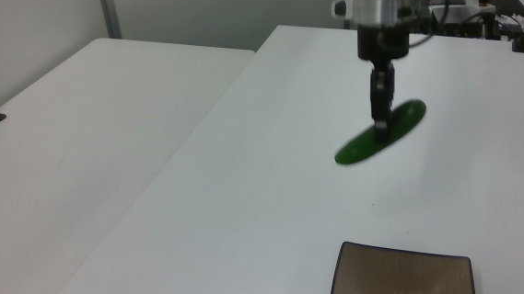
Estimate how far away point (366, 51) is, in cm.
82.4
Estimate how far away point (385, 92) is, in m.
0.81
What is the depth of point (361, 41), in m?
0.83
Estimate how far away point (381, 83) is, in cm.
81.2
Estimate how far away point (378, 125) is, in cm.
86.4
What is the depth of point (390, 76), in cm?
84.2
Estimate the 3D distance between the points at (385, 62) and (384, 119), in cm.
9.0
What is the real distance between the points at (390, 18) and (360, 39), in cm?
5.8
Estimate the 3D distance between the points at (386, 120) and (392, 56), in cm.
10.2
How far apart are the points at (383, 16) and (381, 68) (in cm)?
7.5
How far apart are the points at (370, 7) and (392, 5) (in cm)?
3.0
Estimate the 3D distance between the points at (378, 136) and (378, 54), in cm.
12.9
